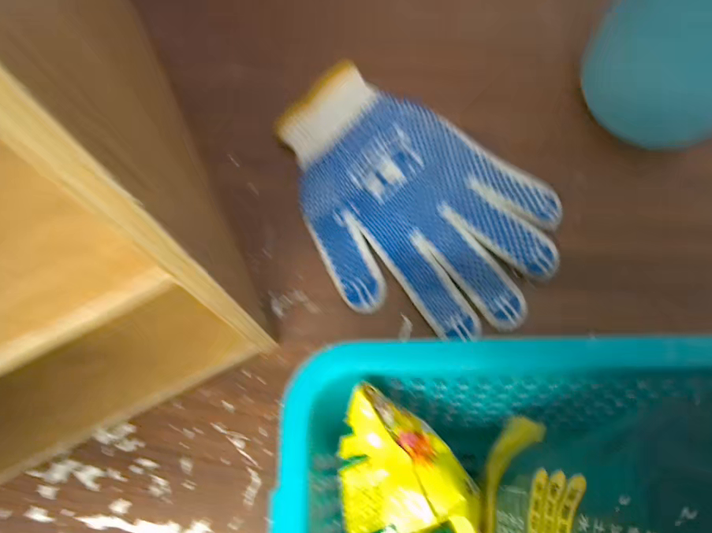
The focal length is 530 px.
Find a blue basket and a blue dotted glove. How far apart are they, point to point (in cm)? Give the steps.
Blue basket: pixel (574, 384), depth ≈ 25.1 cm
Blue dotted glove: pixel (406, 194), depth ≈ 37.2 cm
Offset across the image ≈ 12.6 cm
Depth offset = 37.2 - 25.1 = 12.1 cm
Straight-line distance = √(offset across the image² + depth offset²) = √(12.6² + 12.1²) = 17.5 cm
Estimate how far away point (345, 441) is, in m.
0.252
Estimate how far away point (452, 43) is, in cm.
39.7
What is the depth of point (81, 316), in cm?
19.6
